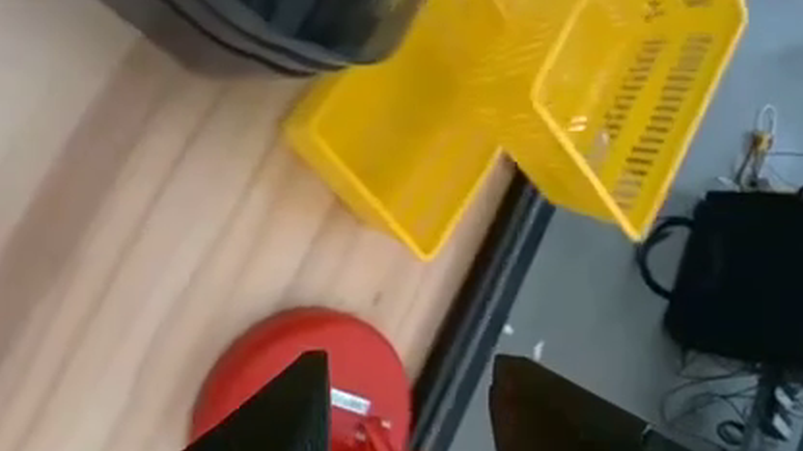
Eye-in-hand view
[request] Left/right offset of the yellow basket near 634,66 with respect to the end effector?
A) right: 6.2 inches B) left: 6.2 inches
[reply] A
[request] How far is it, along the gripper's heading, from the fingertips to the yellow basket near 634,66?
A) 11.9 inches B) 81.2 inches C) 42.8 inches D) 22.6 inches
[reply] A
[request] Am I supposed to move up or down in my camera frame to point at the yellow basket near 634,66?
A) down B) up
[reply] B
